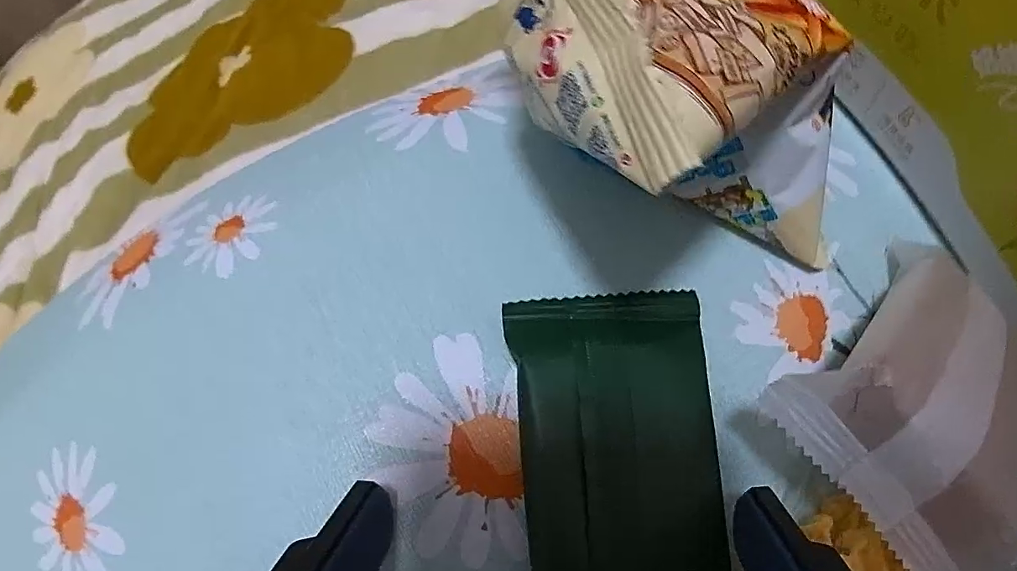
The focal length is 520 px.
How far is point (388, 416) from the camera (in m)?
0.13
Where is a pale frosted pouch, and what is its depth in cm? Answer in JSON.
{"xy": [925, 426], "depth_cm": 9.0}
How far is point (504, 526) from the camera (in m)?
0.12
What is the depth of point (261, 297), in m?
0.13
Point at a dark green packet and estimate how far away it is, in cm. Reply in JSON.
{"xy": [628, 536], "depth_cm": 11.1}
